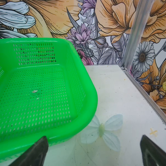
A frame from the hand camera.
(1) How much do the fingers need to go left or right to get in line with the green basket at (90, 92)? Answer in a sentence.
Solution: My estimate is 5mm left.
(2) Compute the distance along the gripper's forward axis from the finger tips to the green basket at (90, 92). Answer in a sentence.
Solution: I'd say 80mm.
